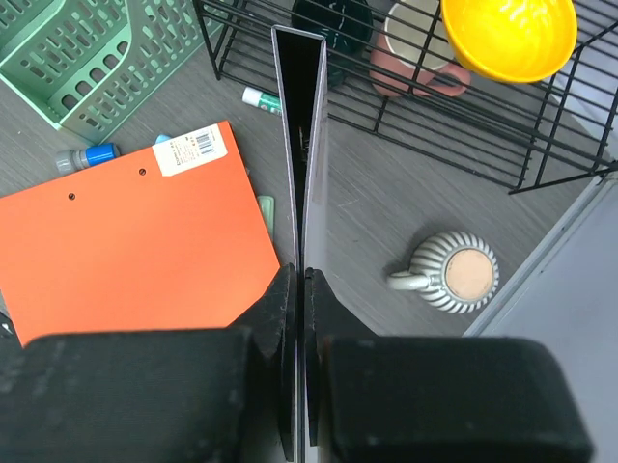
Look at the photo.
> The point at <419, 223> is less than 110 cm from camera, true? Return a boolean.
true
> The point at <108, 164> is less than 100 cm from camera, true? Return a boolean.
true
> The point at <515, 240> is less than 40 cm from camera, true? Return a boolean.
false
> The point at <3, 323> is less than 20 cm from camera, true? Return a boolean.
false
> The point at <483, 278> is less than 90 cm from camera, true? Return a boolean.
true
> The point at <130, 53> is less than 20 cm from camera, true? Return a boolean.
false
